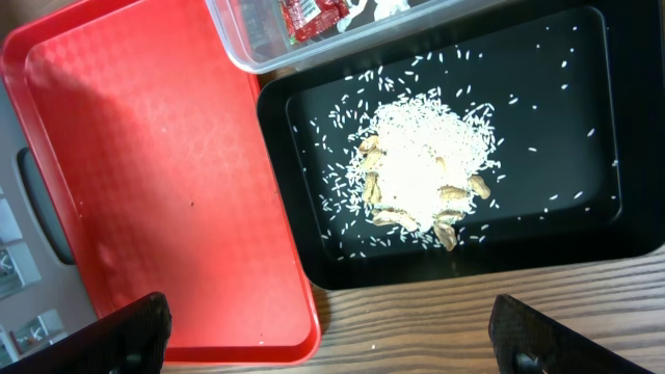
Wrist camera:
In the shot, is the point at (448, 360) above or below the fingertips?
below
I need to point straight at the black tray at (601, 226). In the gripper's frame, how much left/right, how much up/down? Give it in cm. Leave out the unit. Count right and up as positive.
[21.6, -6.9]
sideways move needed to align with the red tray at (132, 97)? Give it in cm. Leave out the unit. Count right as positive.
-20.6
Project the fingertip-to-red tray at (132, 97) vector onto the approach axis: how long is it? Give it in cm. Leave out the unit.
28.1
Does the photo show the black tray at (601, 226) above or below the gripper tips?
above
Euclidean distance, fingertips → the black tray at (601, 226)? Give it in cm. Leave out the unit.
27.6
